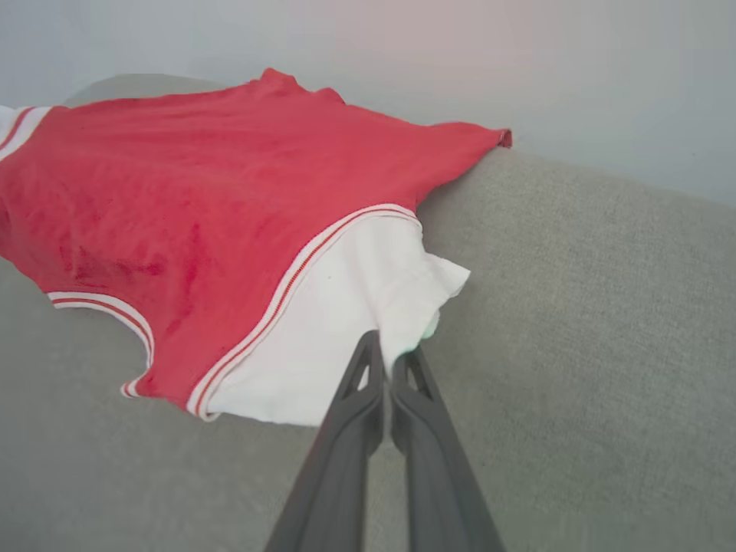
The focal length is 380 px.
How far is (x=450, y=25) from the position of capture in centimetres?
41.6

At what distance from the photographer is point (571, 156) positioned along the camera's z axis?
46.6 cm

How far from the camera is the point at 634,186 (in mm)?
304

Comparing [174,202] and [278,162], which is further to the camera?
[278,162]

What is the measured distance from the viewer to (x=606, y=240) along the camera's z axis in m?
0.27

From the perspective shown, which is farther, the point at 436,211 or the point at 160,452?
the point at 436,211

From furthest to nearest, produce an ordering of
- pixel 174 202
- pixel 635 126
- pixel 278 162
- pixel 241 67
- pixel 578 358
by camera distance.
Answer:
1. pixel 241 67
2. pixel 635 126
3. pixel 278 162
4. pixel 174 202
5. pixel 578 358

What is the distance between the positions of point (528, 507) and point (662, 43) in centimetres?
40.8

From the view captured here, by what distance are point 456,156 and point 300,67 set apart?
37.5 cm

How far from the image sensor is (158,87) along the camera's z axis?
0.50 metres

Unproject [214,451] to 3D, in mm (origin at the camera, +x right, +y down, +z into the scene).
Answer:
(-93, 107, 233)

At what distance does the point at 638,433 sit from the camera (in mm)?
197

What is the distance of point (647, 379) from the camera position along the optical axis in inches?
8.31

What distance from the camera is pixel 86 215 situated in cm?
27.5

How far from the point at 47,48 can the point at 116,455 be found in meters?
0.99

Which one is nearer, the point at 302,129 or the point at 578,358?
the point at 578,358

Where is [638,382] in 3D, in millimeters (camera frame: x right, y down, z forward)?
(157, 62, 211)

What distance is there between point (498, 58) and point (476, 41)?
1.23 inches

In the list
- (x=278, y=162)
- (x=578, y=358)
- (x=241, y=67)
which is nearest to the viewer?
(x=578, y=358)

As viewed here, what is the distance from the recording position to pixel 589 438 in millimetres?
200

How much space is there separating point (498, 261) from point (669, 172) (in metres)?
0.32

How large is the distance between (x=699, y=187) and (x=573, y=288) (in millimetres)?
313

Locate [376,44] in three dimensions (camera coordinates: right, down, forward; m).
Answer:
(0.012, -0.296, 0.480)
